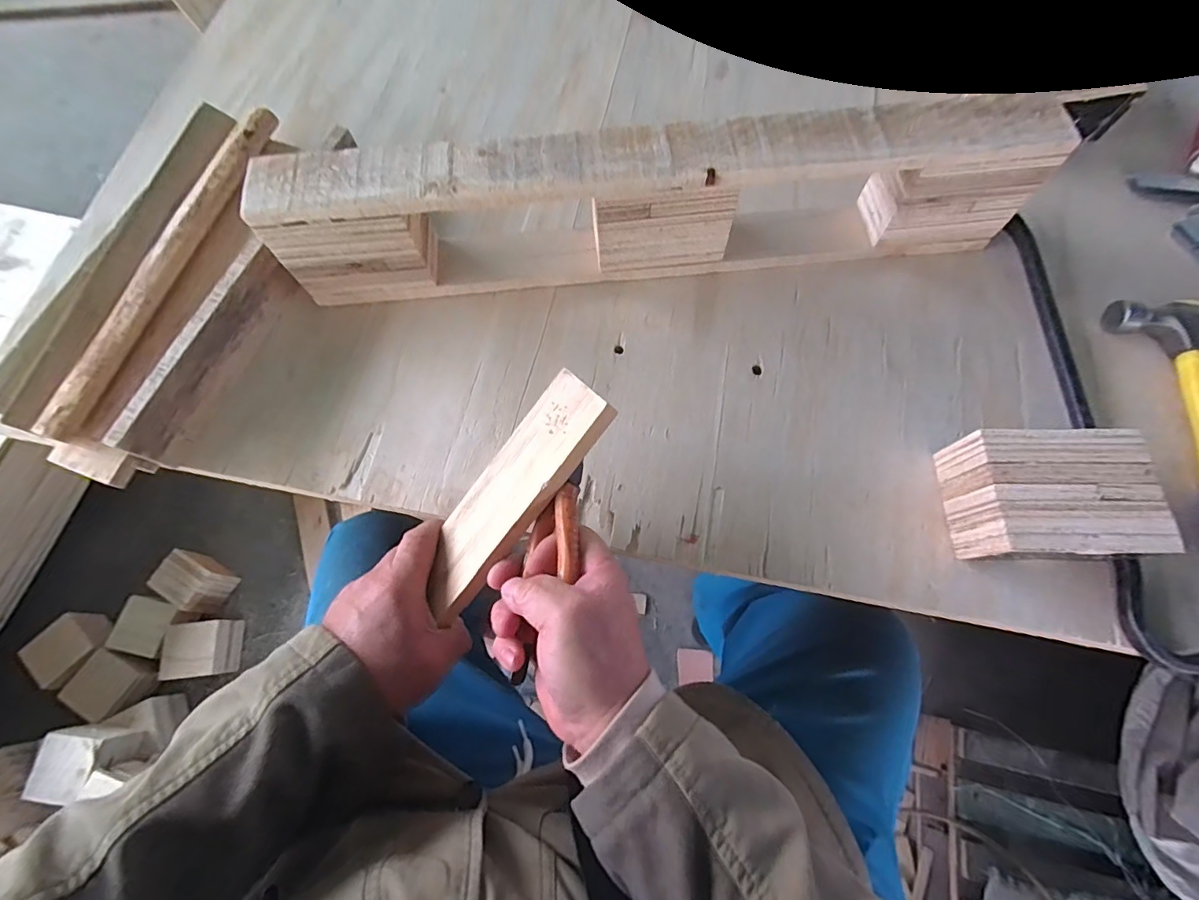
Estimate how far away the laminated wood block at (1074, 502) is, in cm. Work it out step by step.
Endpoints: (941, 496), (1164, 494)
Real span ≈ 17.2 cm
Apparent span = √((1164 - 941)² + (496 - 494)²) = 223 px
Focal length ≈ 510 px
Depth = focal length · real span / apparent span = 510 · 17.2 / 223 = 39.3 cm
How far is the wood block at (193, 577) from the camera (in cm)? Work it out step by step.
Endpoints: (162, 560), (224, 605)
Real span ≈ 14.9 cm
Apparent span = √((224 - 162)² + (605 - 560)²) = 77 px
Depth = focal length · real span / apparent span = 510 · 14.9 / 77 = 98.7 cm
